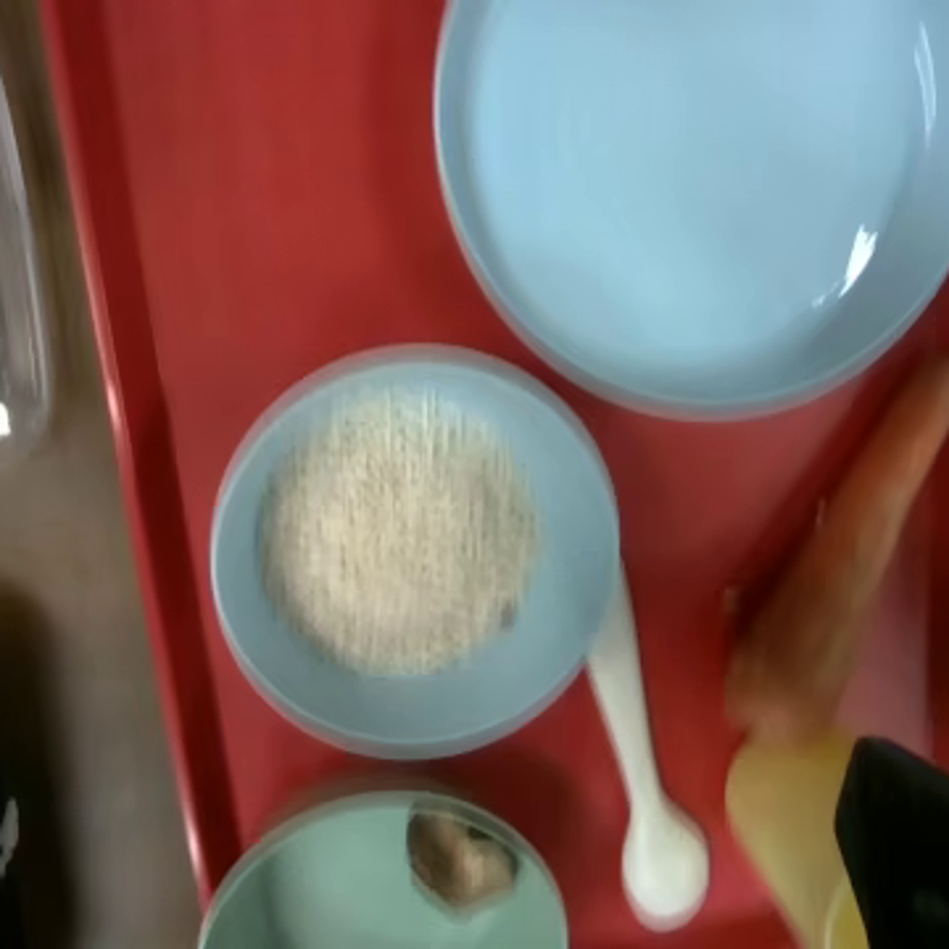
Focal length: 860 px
1. How far would the fingers have to move in a straight line to touch the red tray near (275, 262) (inches)?
About 8 in.
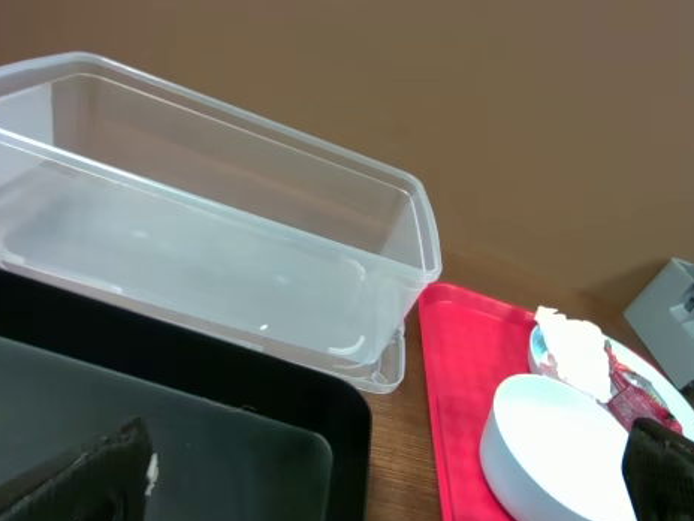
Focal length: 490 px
2. How far would the fingers have to move in a straight line to touch the red tray near (476, 330) (inches)?
About 16 in.
